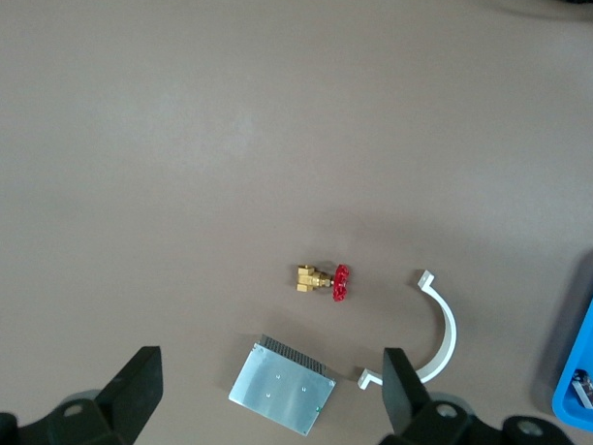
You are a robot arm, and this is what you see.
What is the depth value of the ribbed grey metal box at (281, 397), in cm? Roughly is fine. approximately 54 cm
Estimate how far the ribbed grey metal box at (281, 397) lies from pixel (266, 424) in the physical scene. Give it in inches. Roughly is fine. approximately 3 in
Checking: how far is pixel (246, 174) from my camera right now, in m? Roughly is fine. approximately 0.55 m
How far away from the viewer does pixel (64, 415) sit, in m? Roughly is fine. approximately 0.10 m
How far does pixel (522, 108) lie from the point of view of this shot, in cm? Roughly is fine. approximately 52 cm
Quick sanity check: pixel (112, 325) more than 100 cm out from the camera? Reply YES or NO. NO
